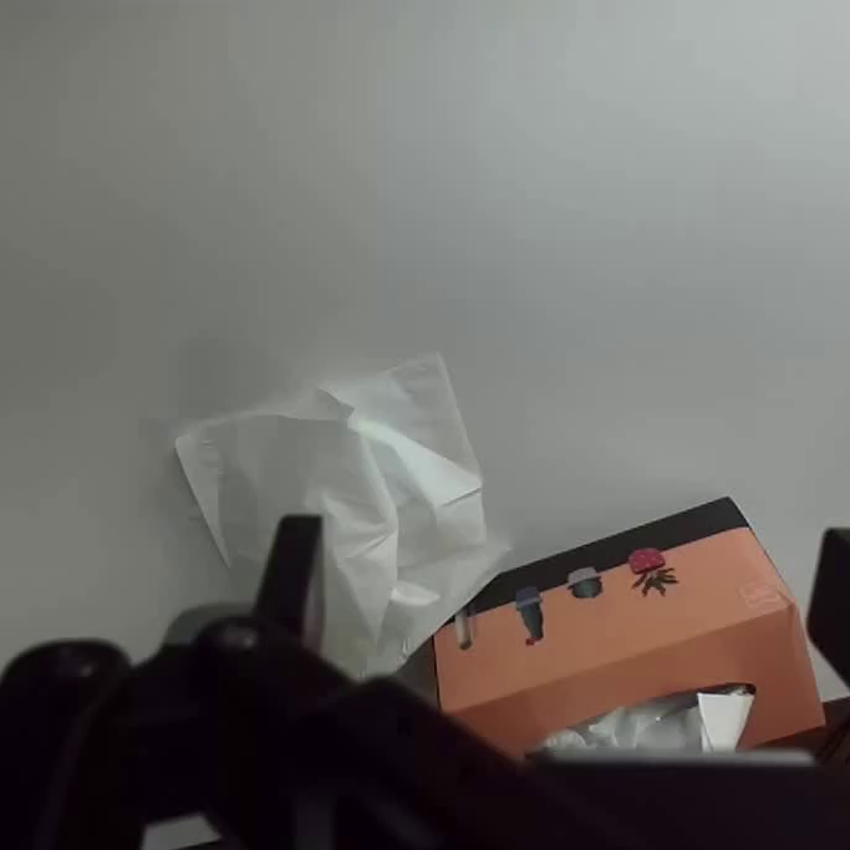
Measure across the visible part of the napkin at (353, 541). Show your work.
Real size ≈ 21.8 cm
Edge pixels: (303, 390), (397, 669)
Size in the image = √((397 - 303)² + (669 - 390)²) = 294 px
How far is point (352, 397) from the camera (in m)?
0.610
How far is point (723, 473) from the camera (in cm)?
65.9
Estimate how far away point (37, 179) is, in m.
0.530
